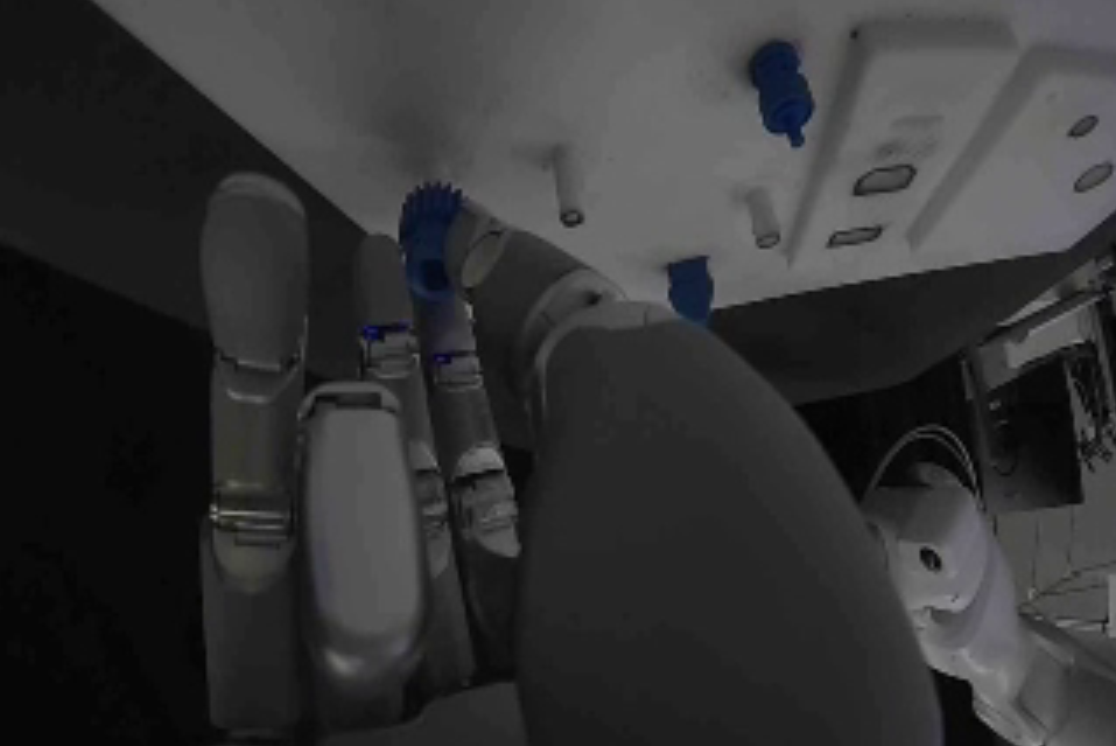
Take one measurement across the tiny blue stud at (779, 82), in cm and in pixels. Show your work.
Actual size ≈ 2.3 cm
Edges: (768, 43), (798, 144)
Size in the image = √((798 − 768)² + (144 − 43)²) = 105 px
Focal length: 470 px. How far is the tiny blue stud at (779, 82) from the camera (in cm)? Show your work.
Depth = focal length × actual size / size in the image = 470 × 2.3 / 105 = 10.3 cm
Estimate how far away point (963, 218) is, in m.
0.161
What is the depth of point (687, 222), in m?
0.178
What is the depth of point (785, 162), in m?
0.144
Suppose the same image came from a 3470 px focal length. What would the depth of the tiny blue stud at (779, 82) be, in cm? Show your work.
Depth = focal length × actual size / size in the image = 3470 × 2.3 / 105 = 76.0 cm
